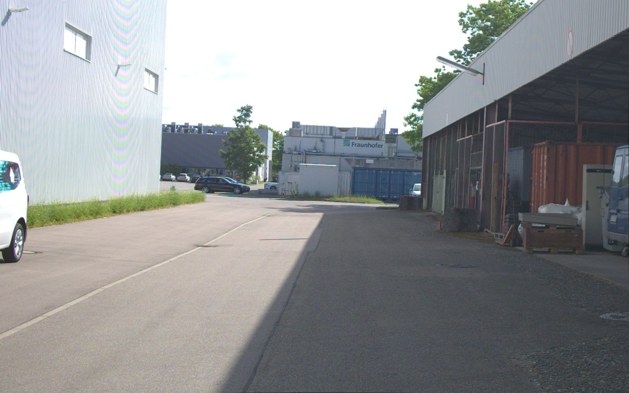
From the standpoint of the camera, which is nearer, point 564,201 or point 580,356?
point 580,356

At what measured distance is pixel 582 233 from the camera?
79.0 feet

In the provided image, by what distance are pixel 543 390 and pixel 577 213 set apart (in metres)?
19.2

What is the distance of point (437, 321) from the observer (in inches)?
481

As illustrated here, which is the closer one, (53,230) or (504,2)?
(53,230)

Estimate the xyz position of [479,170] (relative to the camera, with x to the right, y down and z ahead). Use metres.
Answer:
(6.07, -0.79, 40.86)

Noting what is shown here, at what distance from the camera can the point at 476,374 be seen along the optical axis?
29.7ft

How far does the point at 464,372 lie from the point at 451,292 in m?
6.28

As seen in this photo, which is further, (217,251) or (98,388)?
(217,251)

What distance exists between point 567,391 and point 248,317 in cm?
476

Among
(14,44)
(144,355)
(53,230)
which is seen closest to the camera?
(144,355)

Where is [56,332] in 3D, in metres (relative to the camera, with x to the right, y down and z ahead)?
(-2.54, 1.38, 11.15)

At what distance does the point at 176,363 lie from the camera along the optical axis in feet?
30.4

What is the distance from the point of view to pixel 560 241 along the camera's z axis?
24096 mm

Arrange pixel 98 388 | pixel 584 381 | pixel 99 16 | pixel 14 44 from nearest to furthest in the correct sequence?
pixel 98 388 < pixel 584 381 < pixel 14 44 < pixel 99 16

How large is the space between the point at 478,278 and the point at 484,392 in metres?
9.60

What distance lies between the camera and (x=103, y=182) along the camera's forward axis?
4517 cm

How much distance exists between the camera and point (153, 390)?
8.07 meters

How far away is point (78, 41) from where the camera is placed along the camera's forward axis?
4069 centimetres

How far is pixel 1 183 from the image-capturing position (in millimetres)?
16913

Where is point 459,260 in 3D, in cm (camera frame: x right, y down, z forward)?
(279, 129, 2138)

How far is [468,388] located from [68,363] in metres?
3.25

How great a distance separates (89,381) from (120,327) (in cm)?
305
